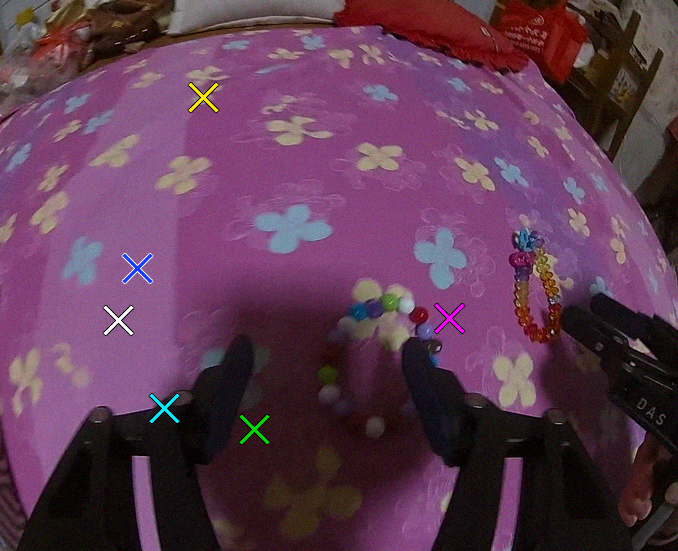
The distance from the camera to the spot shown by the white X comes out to 0.13 metres.
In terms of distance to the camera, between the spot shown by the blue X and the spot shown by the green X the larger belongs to the spot shown by the blue X.
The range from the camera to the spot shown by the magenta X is 0.16 metres.
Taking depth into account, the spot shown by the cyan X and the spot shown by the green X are 0.07 metres apart.
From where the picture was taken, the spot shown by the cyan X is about 0.06 metres away.
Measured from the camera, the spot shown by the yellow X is 0.23 metres away.
